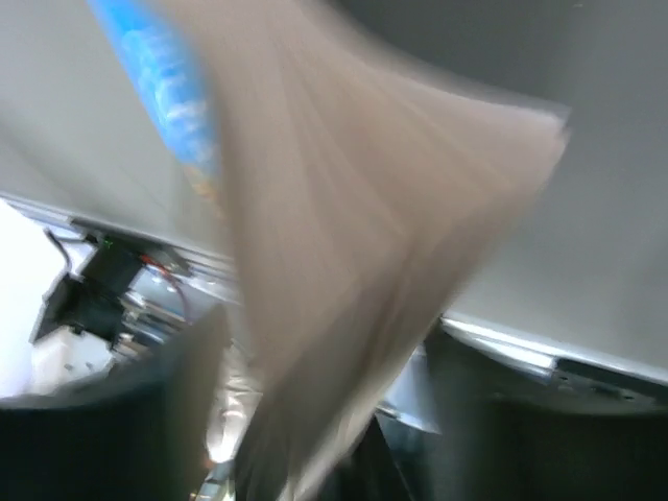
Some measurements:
how much further is point (x=114, y=153) than point (x=340, y=69) from the cam
A) 179 mm
B) 109 mm
C) 66 mm
A

Which lies at a shorter distance from the camera: point (x=558, y=136) or point (x=625, y=239)?
A) point (x=625, y=239)
B) point (x=558, y=136)
B

please estimate depth for point (x=377, y=105)
A) 146 mm
B) 89 mm
A

From point (x=625, y=239), how far is point (x=114, y=153)?
A) 195 mm
B) 619 mm
C) 1103 mm
D) 347 mm
D

Quick sanity check: point (x=617, y=396) more than 460 mm out from the camera?
A) Yes
B) No
B

Is point (x=105, y=163) at less than 200 mm from the camera?
A) Yes
B) No
B

How far are point (x=558, y=136) and point (x=617, y=396) from each other?
A) 153 mm
B) 239 mm
B

